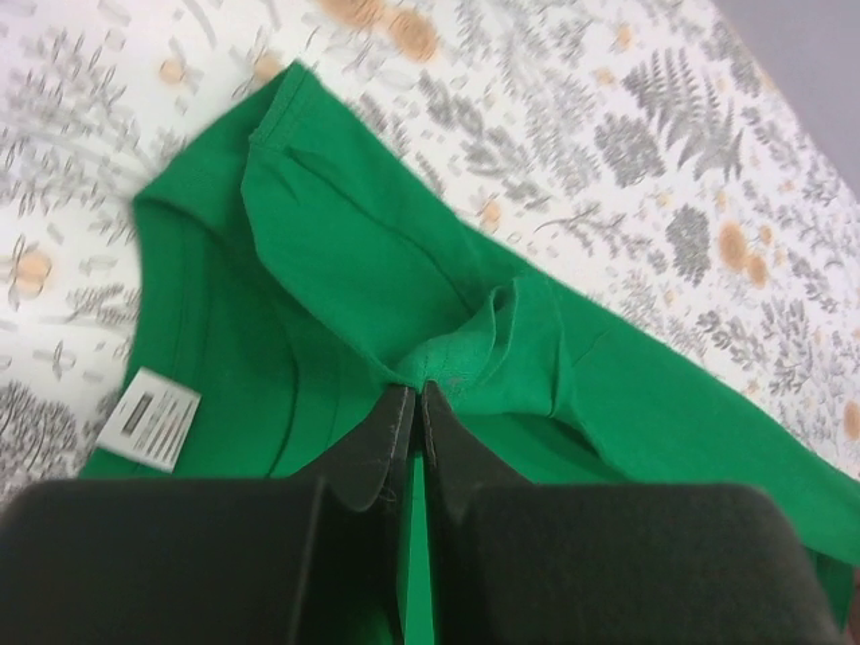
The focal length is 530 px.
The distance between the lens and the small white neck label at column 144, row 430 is 8 inches.
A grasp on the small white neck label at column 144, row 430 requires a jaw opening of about 1 inch.
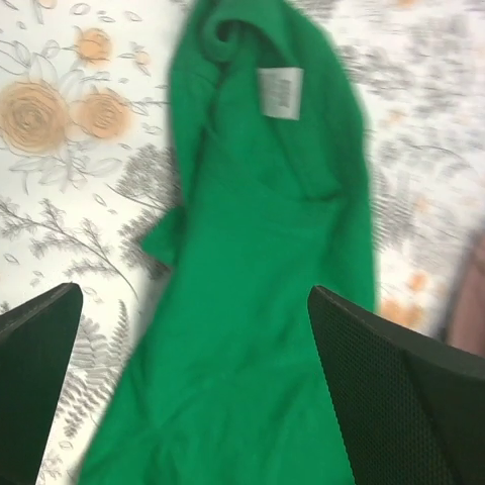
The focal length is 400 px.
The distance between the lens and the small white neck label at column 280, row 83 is 10 inches.
